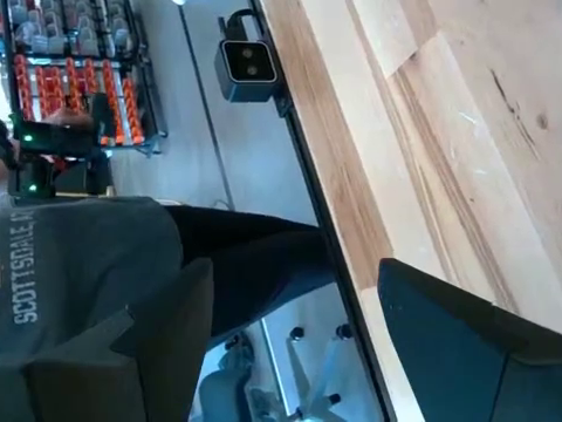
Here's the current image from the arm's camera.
### Please report the distance between the lens and pixel <449, 40>. (Unit: m) Return JSON.
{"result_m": 0.200}

### Would you say pixel <552, 206> or pixel <67, 84> is farther from the camera? Return JSON.
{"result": "pixel <67, 84>"}

### What's the z-distance of pixel <225, 158> from the camera (m)? Return JSON.
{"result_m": 2.378}

### Pixel <238, 205> — depth (m)? Return JSON.
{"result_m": 2.296}

### distance camera pixel <560, 218>
(Unit: m) Return JSON.
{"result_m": 0.167}

### Can you tell how far pixel <402, 124> is from the camera (m)? Return JSON.
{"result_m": 0.233}

### From pixel <402, 124>, how far is pixel <238, 205> (m)? Return JSON.
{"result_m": 2.089}

